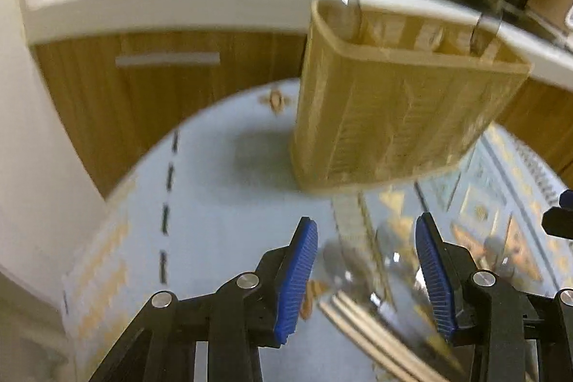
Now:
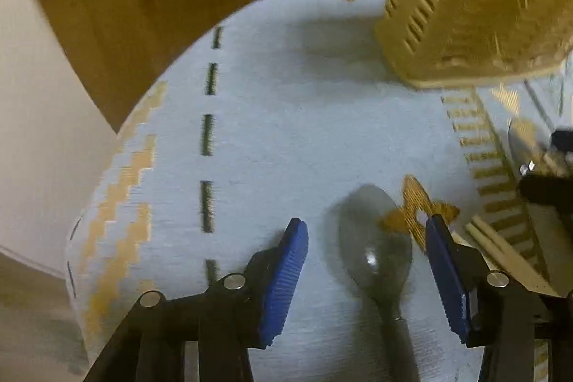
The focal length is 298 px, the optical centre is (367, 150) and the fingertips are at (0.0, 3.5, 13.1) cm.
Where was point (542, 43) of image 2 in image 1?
[425, 153]
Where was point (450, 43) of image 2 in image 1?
[331, 165]
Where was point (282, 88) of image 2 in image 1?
[218, 190]
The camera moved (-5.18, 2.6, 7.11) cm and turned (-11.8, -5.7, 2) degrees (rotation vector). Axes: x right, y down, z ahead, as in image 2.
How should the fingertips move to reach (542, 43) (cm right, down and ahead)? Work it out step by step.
Match in image 1: (425, 153)
Lens distortion: too large to triangulate
Depth by eye ≈ 17.9 cm
Right of the camera ≈ 12.7 cm
Down from the camera ≈ -7.8 cm
Offset = (right, down, depth) - fingertips = (12.7, -7.8, 17.9) - (0.0, 3.5, 13.1) = (12.7, -11.3, 4.8) cm
Between the fingers? no
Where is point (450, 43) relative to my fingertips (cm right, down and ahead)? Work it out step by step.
Match in image 1: (331, 165)
Lens distortion: small
With the camera's turn undone = (331, 165) rotated by (11.8, 5.7, -2) degrees = (360, 104)
Parallax in x = 360 - 450 = -90 px
Pixels from centre = 360 - 367 = -7 px
Depth = (focal length * move right - pixels from centre * move ahead) / parallax = (298 * (-5.18) - (-7) * 7.11) / (-90) = (-1543.64 - (-49.77)) / (-90) = -1493.87 / (-90) = 16.6 cm
Right of the camera ≈ 5.0 cm
Down from the camera ≈ -6.5 cm
Offset = (right, down, depth) - fingertips = (5.0, -6.5, 16.6) - (0.0, 3.5, 13.1) = (5.0, -10.0, 3.5) cm
Between the fingers? no
